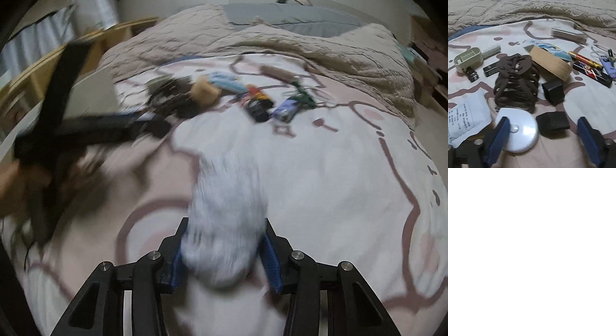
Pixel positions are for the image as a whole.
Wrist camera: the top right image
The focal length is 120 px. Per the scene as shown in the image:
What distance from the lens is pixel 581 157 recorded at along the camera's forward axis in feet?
0.319

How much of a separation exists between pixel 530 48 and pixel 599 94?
17.1cm

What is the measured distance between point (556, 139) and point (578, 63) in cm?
14.7

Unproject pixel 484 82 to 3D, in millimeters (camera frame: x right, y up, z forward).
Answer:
(-80, 3, 184)

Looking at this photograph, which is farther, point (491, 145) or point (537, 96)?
point (537, 96)

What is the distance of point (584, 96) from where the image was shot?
15.6 cm

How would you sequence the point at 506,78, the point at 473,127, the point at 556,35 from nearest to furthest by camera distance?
1. the point at 473,127
2. the point at 506,78
3. the point at 556,35

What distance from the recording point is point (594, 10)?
0.345 metres

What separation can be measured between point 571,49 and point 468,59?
227 mm

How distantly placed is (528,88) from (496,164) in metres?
0.096

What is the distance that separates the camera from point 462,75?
0.203 m

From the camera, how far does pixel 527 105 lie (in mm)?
148

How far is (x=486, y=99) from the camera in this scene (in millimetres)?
156

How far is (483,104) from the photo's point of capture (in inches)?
5.25

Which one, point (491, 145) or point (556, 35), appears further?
point (556, 35)

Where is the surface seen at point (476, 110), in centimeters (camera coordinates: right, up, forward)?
(-6.8, -3.1, 12.7)

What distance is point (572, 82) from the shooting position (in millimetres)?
178
